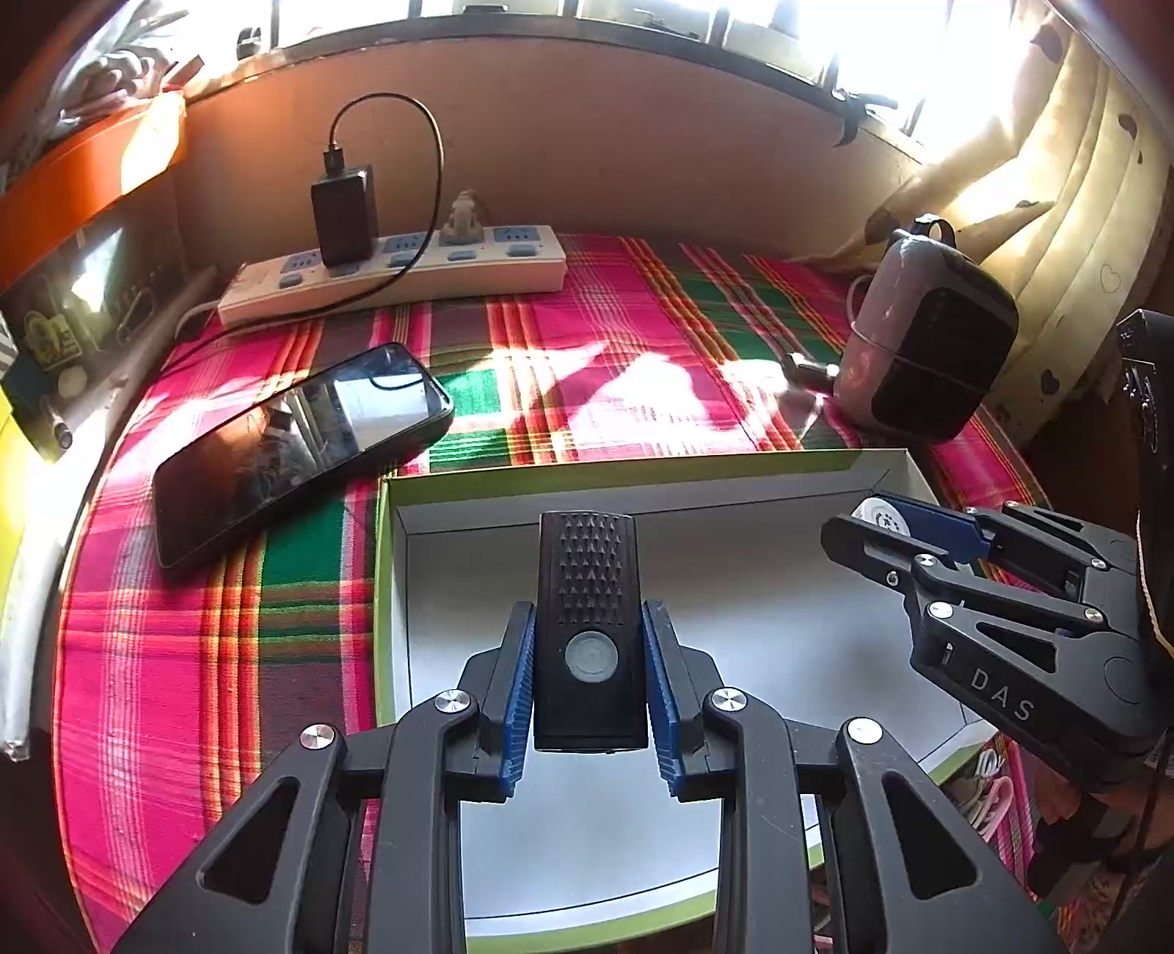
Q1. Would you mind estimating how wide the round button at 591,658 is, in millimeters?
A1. That'd be about 13 mm.

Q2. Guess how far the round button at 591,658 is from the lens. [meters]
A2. 0.105 m, roughly.

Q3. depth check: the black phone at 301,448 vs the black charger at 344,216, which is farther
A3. The black charger is more distant.

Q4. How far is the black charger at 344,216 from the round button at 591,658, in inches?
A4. Around 11.6 in, point to point.

